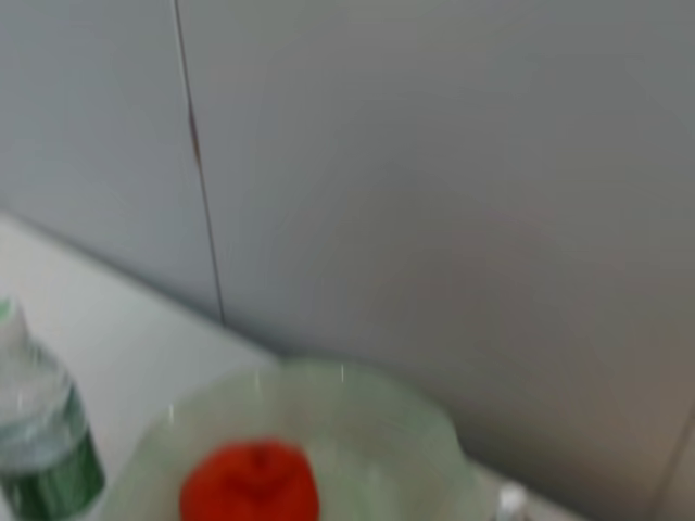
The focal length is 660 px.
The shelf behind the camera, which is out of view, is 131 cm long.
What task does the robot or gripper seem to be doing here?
It seems to be picking up or placing a round red-orange item at a pale green dish.
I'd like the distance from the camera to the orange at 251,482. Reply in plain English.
The camera sees the orange at 251,482 at a depth of 0.391m.
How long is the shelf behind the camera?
131 cm
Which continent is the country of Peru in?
Peru is in South America.
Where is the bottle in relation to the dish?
The bottle is next to the dish, on its left side.
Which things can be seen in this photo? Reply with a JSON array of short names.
["clear bottle with green label", "pale green dish", "round red-orange item", "grey panelled wall", "white surface", "small white-tipped object"]
